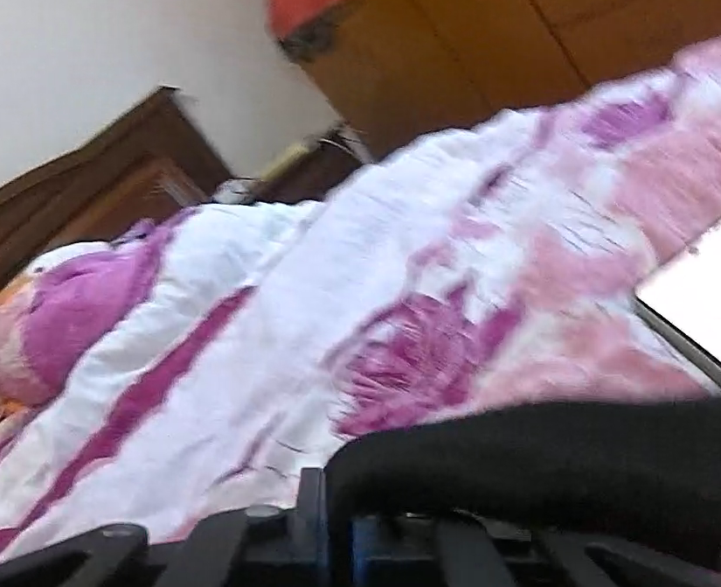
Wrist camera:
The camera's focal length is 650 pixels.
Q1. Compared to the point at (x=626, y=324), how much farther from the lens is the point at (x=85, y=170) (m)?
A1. 1.767 metres

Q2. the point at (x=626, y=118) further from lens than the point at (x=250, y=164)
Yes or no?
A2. no

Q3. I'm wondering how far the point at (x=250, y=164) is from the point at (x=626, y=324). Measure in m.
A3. 2.164 metres

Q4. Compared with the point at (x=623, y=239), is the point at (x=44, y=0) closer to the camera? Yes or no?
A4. no

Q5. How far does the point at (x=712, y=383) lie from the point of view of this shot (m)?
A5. 0.191 metres

